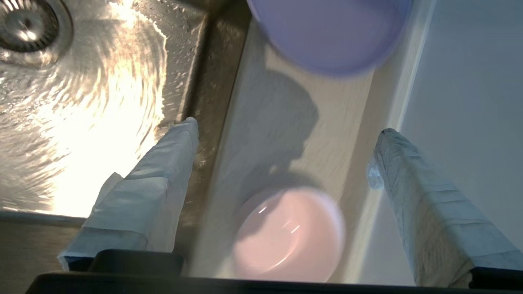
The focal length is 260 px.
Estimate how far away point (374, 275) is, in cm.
29.1
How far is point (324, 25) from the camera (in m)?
0.281
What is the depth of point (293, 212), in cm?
31.7
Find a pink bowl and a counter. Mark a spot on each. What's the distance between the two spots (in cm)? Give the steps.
Pink bowl: at (288, 234), depth ≈ 31.5 cm
Counter: at (327, 123), depth ≈ 31.7 cm
Difference across the image ≈ 14.3 cm
Depth difference = 31.7 - 31.5 = 0.2 cm
Distance = √(difference across the image² + depth difference²) = √(14.3² + 0.2²) = 14.3 cm
